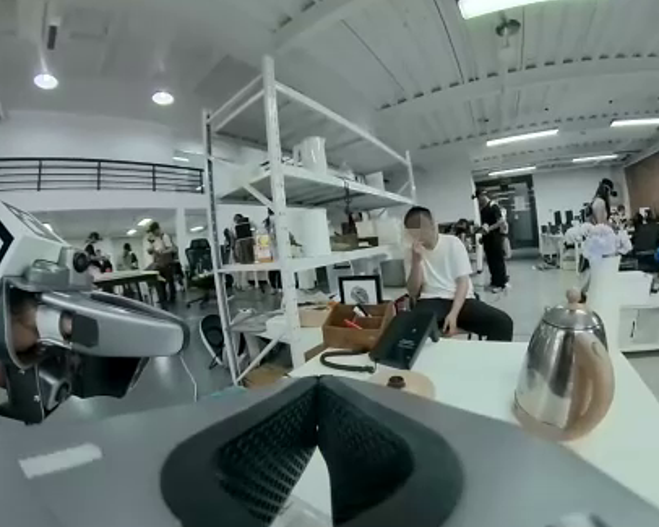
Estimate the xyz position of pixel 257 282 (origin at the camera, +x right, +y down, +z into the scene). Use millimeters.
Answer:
(-1611, 438, 5349)

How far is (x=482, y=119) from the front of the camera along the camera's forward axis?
10.919ft

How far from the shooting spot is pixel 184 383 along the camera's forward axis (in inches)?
60.19

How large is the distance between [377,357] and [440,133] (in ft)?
15.12

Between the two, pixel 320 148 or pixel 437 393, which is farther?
pixel 320 148

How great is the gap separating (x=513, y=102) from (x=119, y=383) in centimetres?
457.0

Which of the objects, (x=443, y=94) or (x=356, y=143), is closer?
(x=356, y=143)

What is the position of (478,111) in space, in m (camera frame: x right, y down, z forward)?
(2.287, -2.320, 3.075)

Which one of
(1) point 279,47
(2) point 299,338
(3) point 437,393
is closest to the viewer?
(3) point 437,393

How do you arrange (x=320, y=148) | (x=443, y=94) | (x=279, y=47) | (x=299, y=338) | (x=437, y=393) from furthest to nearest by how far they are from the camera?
(x=443, y=94) → (x=279, y=47) → (x=320, y=148) → (x=299, y=338) → (x=437, y=393)

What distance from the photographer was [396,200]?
6.744 ft

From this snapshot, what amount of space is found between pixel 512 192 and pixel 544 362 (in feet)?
19.57

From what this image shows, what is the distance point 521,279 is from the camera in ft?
12.61

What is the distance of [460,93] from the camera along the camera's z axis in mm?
2496

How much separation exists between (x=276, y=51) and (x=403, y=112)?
217.6 centimetres

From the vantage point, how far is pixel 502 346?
1.940ft

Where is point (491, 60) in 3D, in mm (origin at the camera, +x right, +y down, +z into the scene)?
(1772, -2190, 1924)

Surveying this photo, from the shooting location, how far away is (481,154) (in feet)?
14.95

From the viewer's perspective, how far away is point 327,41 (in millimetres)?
1719

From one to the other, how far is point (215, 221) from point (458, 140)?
4878 mm

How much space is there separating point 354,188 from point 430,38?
5.982ft

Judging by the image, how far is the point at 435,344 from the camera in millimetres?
676

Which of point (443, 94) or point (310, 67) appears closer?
point (310, 67)
